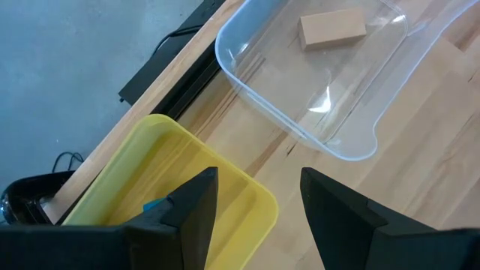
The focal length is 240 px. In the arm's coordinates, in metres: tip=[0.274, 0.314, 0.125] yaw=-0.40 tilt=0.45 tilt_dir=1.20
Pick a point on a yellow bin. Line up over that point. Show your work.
Yellow bin: at (160, 157)
Where the gripper would land: (254, 169)
Error right in the picture ≈ -0.093 m
Error up in the picture ≈ 0.012 m
Picture right, in the arm's axes = (cos(yaw), sin(yaw)) = (cos(-0.40), sin(-0.40)) = (0.921, -0.389)
Picture up, in the arm's axes = (-sin(yaw), cos(yaw)) = (0.389, 0.921)
Move = error right * picture right + error up * picture up = -0.093 * (0.921, -0.389) + 0.012 * (0.389, 0.921) = (-0.081, 0.047) m
Target = tip + move = (0.274, 0.314) + (-0.081, 0.047) = (0.193, 0.361) m
Distance to move = sqrt((-0.081)^2 + 0.047^2) = 0.094 m
Lined up already (within 0.02 m)? 0.094 >= 0.02, so no
